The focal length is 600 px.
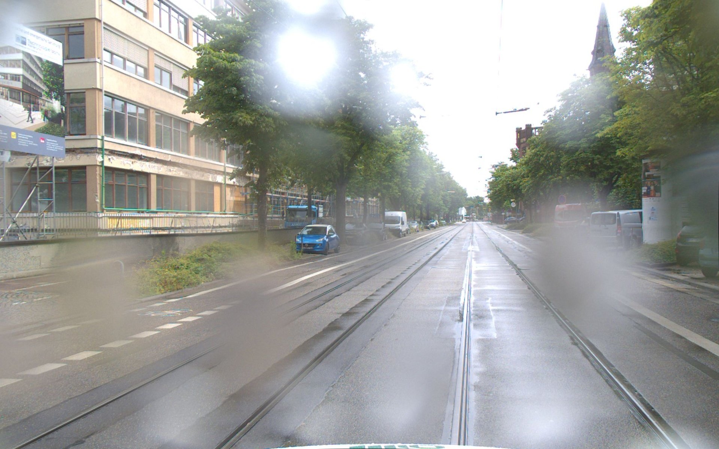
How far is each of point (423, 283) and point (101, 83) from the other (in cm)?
2746

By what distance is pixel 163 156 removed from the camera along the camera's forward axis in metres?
41.8

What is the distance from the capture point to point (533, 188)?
66.7 metres

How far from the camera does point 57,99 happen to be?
18802 mm

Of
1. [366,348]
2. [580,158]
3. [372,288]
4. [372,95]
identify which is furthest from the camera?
[580,158]

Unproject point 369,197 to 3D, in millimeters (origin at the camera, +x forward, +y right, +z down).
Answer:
(47060, 283, -1757)

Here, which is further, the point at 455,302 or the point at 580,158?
the point at 580,158

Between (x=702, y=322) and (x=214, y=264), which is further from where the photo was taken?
(x=214, y=264)

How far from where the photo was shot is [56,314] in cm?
1132

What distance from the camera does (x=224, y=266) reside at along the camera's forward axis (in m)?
17.9

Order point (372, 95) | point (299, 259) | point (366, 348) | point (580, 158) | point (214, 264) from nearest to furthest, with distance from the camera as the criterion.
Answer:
1. point (366, 348)
2. point (214, 264)
3. point (299, 259)
4. point (372, 95)
5. point (580, 158)

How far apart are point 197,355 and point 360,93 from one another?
2879 centimetres

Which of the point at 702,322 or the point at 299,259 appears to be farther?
the point at 299,259

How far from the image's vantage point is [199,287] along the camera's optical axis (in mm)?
15962

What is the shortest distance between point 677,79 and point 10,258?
74.9 ft

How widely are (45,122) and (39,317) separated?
942 centimetres

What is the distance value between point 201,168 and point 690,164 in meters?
35.6

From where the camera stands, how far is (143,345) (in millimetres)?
7864

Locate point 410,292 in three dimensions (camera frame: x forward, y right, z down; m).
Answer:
(12.95, 0.98, 1.46)

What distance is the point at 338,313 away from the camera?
10.0 meters

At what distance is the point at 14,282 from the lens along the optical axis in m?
15.8

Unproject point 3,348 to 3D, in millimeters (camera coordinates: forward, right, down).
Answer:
(8120, -4858, 1638)

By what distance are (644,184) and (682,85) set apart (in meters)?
5.26
